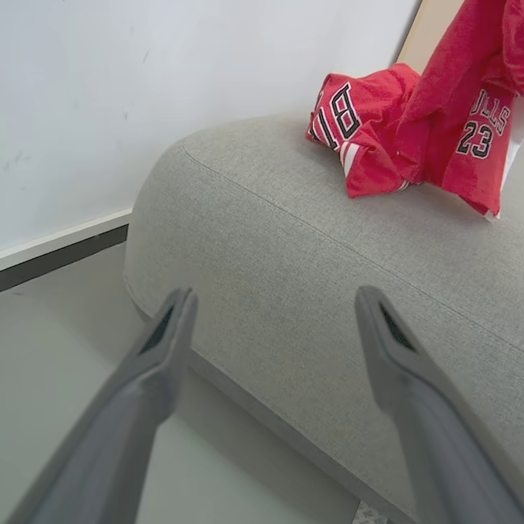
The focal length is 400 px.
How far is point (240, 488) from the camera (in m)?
0.488
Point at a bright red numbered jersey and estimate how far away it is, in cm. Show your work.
Location: (359, 106)
Endpoints: (309, 124), (395, 132)
Size in pixels = √((395 − 309)² + (132 − 124)²) = 86 px
True size ≈ 9.2 cm
Distance = focal length × true size ÷ size in pixels = 400 × 9.2 ÷ 86 = 42.8 cm
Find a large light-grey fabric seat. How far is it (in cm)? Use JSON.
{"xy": [252, 232], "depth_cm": 40.2}
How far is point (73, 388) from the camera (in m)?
0.529
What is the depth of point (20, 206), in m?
0.568
